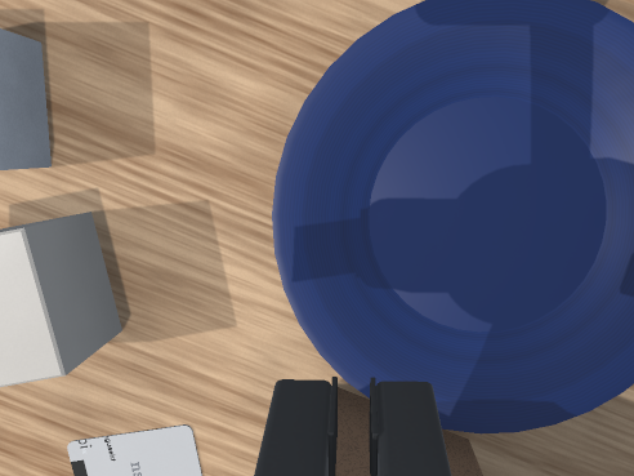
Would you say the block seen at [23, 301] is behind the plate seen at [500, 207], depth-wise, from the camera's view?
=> no
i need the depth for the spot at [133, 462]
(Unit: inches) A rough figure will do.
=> 9 in
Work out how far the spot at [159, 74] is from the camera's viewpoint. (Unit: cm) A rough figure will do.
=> 21 cm
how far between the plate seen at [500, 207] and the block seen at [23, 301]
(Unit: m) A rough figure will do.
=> 0.17 m
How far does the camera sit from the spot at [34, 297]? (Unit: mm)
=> 180 mm
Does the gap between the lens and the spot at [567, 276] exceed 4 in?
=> yes
